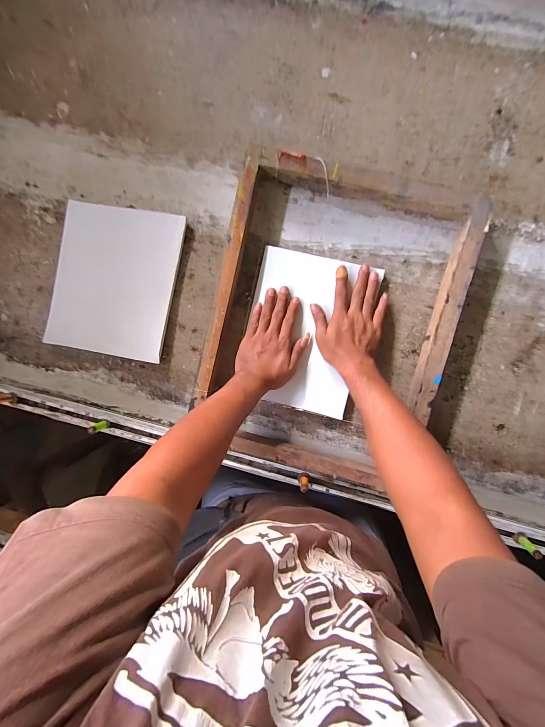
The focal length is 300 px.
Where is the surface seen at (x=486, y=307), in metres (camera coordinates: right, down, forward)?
(0.364, -0.096, 0.514)

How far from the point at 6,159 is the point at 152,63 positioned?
1.032 feet

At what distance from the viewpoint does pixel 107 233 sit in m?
0.545

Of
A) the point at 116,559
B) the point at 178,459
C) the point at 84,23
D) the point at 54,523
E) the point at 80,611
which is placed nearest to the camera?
the point at 80,611

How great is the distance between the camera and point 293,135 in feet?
1.725

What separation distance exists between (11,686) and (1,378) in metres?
0.613

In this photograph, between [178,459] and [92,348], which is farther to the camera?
[92,348]

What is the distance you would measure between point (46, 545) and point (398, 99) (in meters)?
0.745

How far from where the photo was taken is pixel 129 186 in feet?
1.817

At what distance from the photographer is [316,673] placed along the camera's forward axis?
0.691 ft

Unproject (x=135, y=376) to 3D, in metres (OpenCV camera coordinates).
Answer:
(-0.264, 0.025, 0.584)

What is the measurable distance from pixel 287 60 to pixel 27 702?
2.571 feet

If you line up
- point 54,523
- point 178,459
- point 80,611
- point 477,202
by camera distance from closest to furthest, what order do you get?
point 80,611 < point 54,523 < point 178,459 < point 477,202

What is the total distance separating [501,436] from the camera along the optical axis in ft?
1.754

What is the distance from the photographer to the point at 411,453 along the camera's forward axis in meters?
0.378

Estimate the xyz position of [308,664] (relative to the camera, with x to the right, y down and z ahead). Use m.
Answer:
(0.026, 0.220, 0.221)

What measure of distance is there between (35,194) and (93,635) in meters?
0.689

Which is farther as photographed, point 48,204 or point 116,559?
point 48,204

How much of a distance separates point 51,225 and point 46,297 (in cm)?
13.4

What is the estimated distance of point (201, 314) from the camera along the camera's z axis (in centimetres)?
57.0

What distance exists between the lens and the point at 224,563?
272 millimetres

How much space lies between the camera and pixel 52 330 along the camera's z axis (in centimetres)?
57.0
